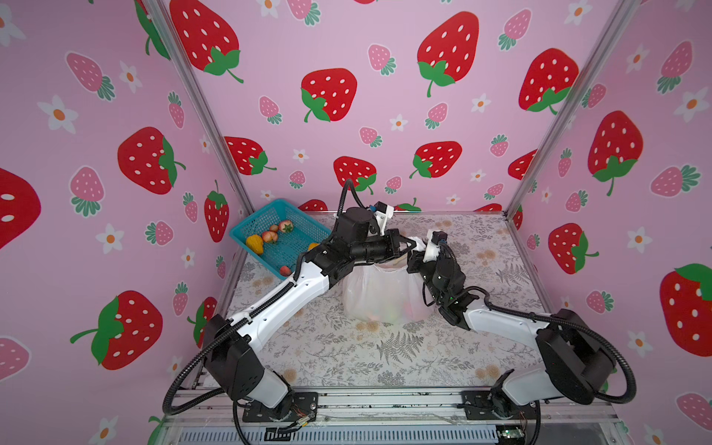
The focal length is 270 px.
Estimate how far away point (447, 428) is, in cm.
72.2
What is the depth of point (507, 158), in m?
1.067
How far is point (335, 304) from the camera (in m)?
0.958
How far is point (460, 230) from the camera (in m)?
1.187
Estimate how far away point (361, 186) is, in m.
1.172
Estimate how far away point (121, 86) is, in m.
0.609
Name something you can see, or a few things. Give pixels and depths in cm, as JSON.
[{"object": "aluminium base rail frame", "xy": [342, 418], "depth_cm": 74.0}, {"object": "red fake apple", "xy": [269, 236], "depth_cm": 108.9}, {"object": "yellow fake lemon", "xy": [255, 242], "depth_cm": 106.8}]
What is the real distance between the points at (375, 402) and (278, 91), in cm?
100.5
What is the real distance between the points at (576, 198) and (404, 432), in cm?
88.5
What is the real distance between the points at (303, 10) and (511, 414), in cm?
118.5
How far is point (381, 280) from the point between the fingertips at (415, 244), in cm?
14.6
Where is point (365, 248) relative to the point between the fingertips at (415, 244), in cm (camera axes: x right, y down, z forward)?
-12.9, 0.8, -9.1
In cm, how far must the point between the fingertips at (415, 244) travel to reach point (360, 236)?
19.0
